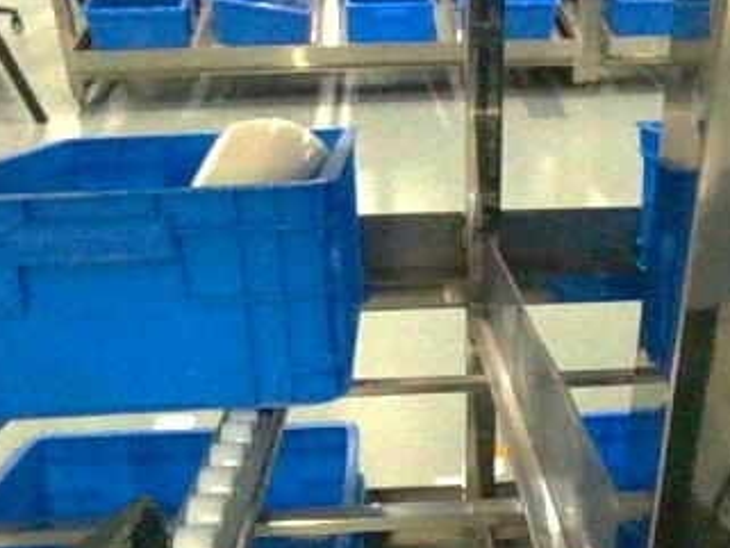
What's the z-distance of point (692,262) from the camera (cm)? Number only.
24.5
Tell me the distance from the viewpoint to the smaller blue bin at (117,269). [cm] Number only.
64.0
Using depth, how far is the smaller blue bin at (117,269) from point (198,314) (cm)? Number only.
6.1
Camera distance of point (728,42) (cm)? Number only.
21.7
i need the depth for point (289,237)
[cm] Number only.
63.6
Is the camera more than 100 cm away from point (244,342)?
no
